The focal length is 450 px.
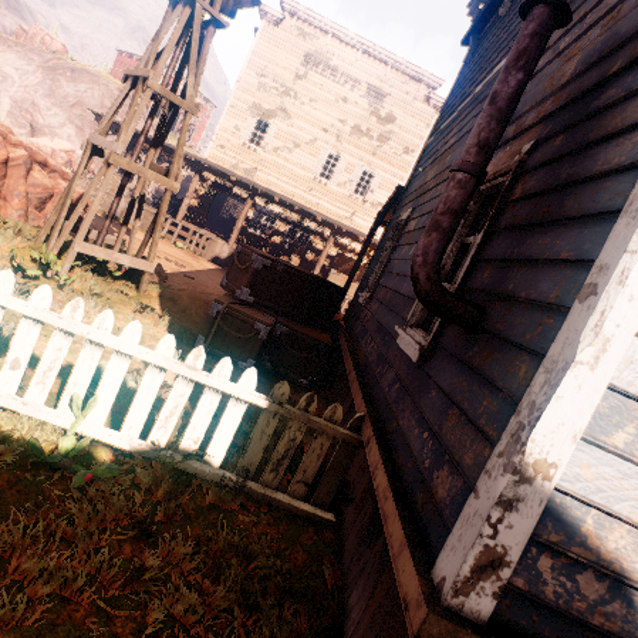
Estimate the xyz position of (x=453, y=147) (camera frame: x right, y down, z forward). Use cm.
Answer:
(179, -233, 613)

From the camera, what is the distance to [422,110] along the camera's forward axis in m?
23.4

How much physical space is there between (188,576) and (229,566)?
0.35 m

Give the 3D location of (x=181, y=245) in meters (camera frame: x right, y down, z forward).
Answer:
(-5.79, -3.11, 18.34)

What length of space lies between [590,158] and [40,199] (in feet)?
35.5

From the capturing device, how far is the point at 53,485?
10.1ft

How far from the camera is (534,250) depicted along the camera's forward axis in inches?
96.0

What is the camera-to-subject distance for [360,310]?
311 inches

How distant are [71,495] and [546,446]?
290 cm

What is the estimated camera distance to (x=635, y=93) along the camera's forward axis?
216cm

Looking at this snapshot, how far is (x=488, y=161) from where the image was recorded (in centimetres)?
260

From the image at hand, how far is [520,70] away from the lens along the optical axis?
2.51 metres

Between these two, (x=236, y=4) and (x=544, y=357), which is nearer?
(x=544, y=357)

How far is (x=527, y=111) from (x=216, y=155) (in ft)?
68.4

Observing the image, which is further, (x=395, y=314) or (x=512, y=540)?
(x=395, y=314)

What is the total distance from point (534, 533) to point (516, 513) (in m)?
0.11

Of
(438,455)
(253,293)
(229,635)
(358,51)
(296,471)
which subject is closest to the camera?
(438,455)

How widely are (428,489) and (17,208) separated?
10144mm

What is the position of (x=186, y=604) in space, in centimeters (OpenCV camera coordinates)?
(-77, 162, 268)

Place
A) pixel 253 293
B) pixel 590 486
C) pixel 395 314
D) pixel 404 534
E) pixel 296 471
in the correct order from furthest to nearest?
pixel 253 293
pixel 395 314
pixel 296 471
pixel 404 534
pixel 590 486

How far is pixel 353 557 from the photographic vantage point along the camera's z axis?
3.44 m

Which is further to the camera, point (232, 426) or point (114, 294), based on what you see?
point (114, 294)

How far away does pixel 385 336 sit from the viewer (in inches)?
200
